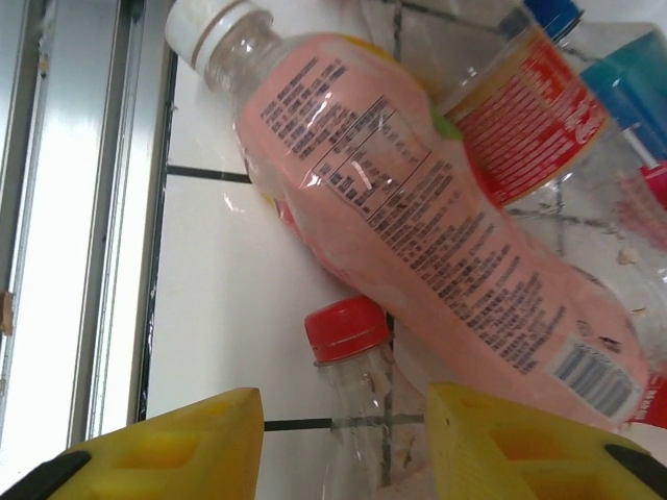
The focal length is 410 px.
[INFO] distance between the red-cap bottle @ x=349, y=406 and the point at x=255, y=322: 2.1 inches
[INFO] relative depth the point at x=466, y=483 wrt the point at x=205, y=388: -3.6 inches
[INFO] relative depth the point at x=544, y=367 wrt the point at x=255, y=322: -1.2 inches
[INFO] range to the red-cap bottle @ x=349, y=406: 6.9 inches
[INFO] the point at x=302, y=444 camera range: 6.6 inches
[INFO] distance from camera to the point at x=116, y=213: 6.0 inches
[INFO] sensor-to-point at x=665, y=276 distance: 7.2 inches
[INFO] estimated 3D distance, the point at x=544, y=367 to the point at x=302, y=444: 3.8 inches
